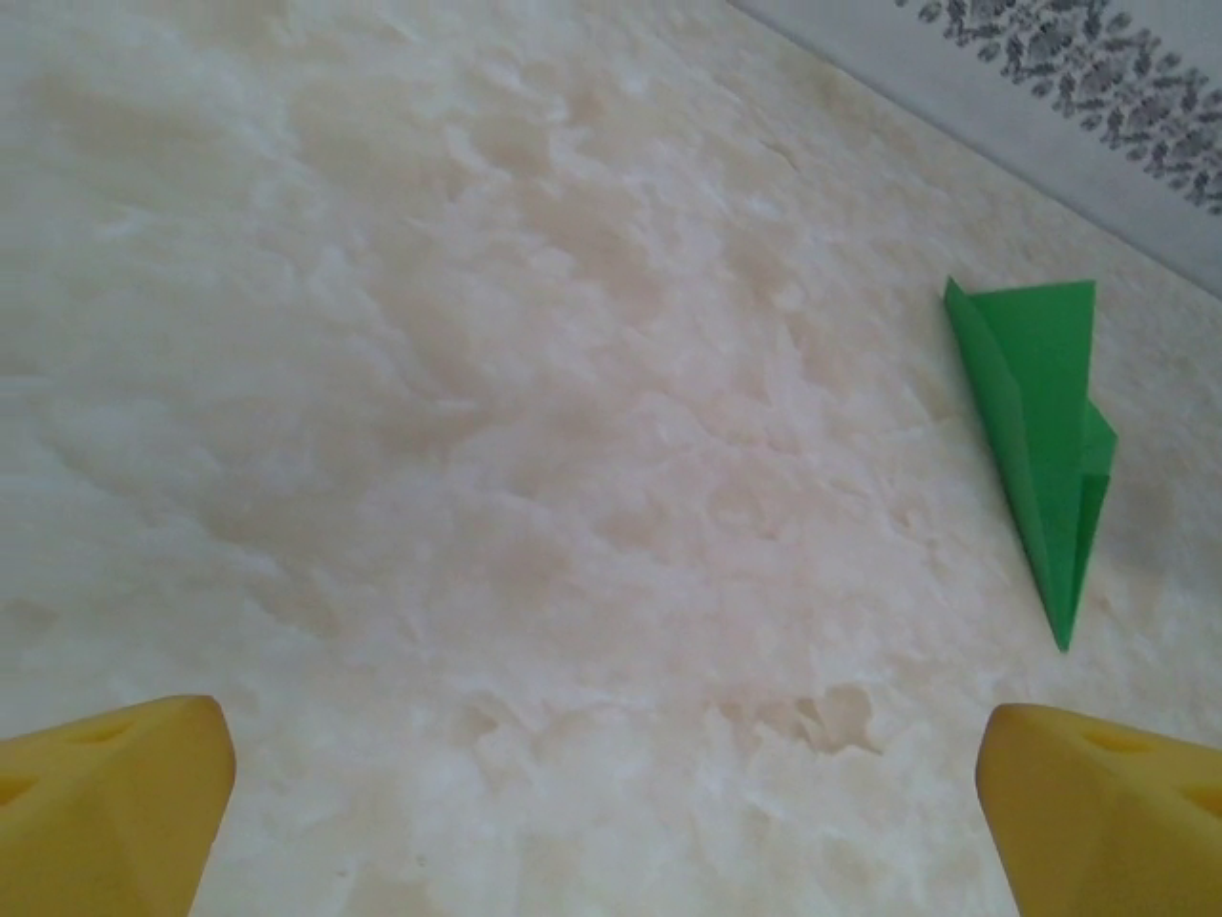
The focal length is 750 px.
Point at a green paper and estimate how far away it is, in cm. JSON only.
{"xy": [1024, 339], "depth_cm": 39.8}
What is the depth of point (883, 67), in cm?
53.7
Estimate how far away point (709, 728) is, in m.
0.267
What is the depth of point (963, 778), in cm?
31.4
